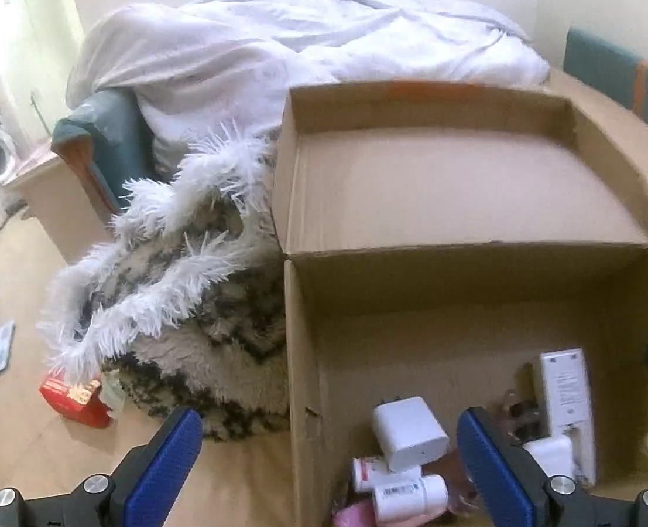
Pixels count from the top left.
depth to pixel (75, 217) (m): 0.700
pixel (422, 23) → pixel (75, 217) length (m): 1.125
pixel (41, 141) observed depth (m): 0.735
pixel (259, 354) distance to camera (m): 0.256
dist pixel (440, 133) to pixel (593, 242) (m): 0.174
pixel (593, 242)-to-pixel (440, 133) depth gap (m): 0.117
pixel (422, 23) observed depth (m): 0.939
